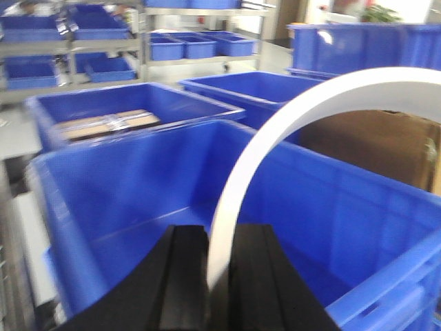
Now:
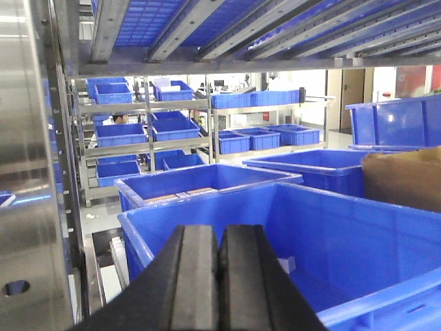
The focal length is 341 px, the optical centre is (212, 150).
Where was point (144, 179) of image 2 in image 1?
[63, 98]
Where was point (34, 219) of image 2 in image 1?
out of view
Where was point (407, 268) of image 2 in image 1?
[342, 225]
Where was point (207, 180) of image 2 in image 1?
[138, 101]
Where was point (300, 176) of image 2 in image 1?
[242, 110]
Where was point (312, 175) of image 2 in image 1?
[252, 107]
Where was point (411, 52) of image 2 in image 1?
out of view
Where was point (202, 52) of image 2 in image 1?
out of view
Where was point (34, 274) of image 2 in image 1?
out of view
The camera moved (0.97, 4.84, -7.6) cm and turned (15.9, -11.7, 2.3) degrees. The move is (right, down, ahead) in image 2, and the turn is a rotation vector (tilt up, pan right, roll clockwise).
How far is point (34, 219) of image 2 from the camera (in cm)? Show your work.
In image 1: out of view, so can't triangulate
Depth ~ 18.0 cm
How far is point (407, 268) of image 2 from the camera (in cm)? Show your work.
In image 1: (342, 225)
Lens distortion: small
Corrected for the turn = (342, 225) rotated by (-15.9, 11.7, -2.3) degrees = (458, 342)
Shift in y = 342 - 268 = 74 px
Pixels from centre = 342 - 150 = 192 px
Depth = (focal length * move down - pixels from centre * move ahead) / shift = (341 * 4.84 - 192 * (-7.6)) / 74 = (1650.44 - (-1459.2)) / 74 = 3109.64 / 74 = 42.0 cm
